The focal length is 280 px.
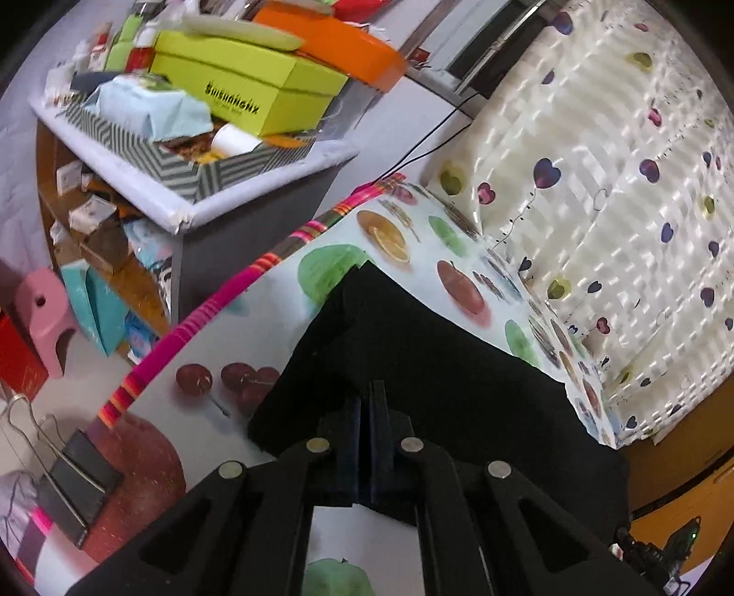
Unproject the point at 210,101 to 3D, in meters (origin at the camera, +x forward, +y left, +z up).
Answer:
(0.221, 0.176, 0.249)

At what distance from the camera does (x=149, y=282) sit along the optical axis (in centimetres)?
37.5

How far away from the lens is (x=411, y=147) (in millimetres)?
521

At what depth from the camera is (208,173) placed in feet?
0.583

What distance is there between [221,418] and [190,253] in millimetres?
207

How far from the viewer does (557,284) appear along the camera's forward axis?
0.579m

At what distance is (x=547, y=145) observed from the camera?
0.386 meters

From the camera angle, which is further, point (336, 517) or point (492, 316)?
point (492, 316)

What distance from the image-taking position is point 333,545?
0.103 metres

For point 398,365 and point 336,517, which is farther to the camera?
point 398,365

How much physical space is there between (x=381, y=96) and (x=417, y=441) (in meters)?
0.631

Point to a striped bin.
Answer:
(138, 151)

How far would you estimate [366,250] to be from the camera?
261mm

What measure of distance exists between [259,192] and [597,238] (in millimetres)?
688

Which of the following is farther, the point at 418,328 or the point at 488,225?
the point at 488,225

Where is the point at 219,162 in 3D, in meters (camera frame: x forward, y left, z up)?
(0.181, 0.114, 0.122)

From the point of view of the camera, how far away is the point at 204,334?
0.444 feet

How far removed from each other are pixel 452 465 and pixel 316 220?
9.59 inches
